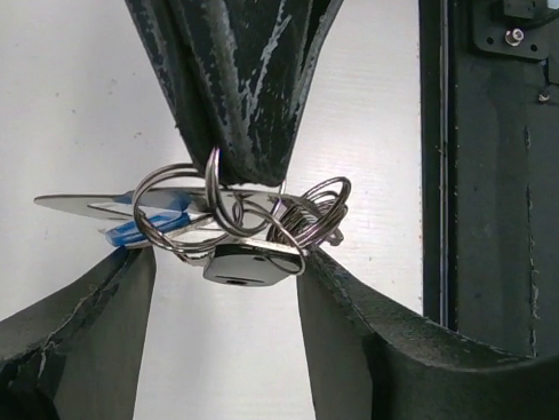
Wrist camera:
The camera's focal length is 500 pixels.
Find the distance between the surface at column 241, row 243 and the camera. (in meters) Somewhere near 0.119 m.
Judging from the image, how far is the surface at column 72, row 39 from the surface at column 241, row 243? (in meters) Around 0.288 m, point to point.
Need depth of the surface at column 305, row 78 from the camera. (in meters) About 0.098 m from the camera.
